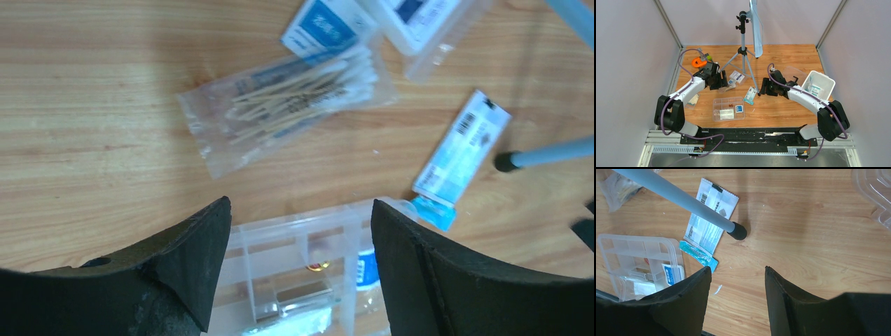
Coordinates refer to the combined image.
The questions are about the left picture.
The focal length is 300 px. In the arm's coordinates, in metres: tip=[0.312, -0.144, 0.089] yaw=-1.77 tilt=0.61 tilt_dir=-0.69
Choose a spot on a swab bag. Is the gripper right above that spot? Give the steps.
Swab bag: pixel (283, 105)
Spot straight below the gripper: (266, 157)
Offset right in the image ≈ 0.009 m
Offset up in the image ≈ 0.040 m
Image right, in the arm's axes = (cos(yaw), sin(yaw)) = (cos(-1.77), sin(-1.77)) = (-0.198, -0.980)
Image up, in the arm's axes = (-sin(yaw), cos(yaw)) = (0.980, -0.198)
Move = offset right × image right + offset up × image up = 0.009 × (-0.198, -0.980) + 0.040 × (0.980, -0.198) = (0.037, -0.017) m
Target = tip + move = (0.312, -0.144) + (0.037, -0.017) = (0.349, -0.161) m
Length of the move = √(0.037² + (-0.017)²) = 0.041 m
Lined up (within 0.02 m)? 0.041 ≥ 0.02, so no
